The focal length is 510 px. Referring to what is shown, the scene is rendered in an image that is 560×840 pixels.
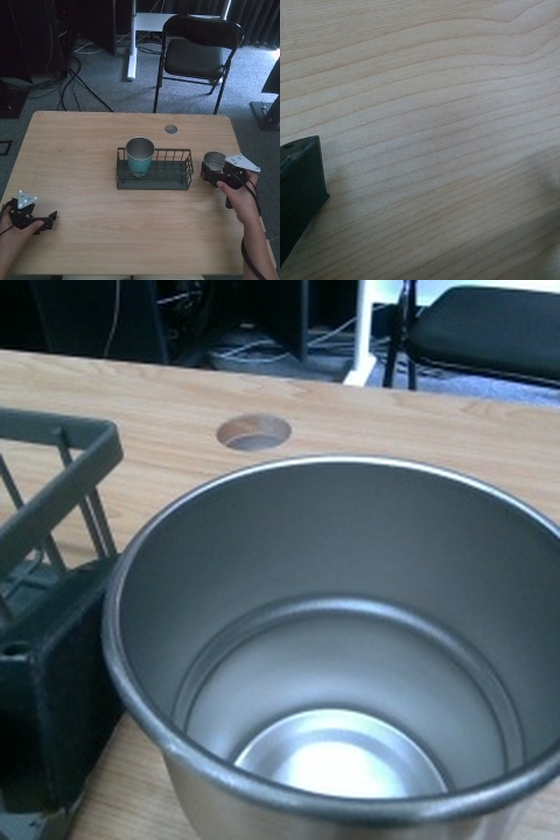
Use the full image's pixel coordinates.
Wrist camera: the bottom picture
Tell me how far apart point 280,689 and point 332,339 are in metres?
2.04

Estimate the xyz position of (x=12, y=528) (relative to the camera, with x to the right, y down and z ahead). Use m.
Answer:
(-0.056, -0.007, 0.108)

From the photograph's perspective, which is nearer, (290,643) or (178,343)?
(290,643)

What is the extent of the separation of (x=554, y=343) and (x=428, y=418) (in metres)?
0.68

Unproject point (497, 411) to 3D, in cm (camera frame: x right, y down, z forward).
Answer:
(15.0, -10.2, 34.6)

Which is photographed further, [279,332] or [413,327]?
[279,332]

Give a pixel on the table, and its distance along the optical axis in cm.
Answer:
[519, 456], 30.5 cm

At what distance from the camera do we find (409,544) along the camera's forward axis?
0.361 ft

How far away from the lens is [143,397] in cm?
38.2

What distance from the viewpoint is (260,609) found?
0.12 m

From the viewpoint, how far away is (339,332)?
76.77 inches

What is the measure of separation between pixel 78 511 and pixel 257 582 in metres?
0.19

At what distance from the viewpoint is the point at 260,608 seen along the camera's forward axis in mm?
119

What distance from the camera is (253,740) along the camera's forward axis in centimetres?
12.6

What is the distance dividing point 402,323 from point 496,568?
3.212 ft

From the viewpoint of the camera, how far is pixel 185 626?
3.97 inches

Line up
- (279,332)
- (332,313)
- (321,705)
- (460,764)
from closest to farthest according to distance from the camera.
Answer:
(460,764) → (321,705) → (279,332) → (332,313)

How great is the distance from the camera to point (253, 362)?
190.3 cm

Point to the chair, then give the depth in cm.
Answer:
(523, 325), 90.5 cm

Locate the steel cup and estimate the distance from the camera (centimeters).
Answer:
[364, 631], 12.5 centimeters
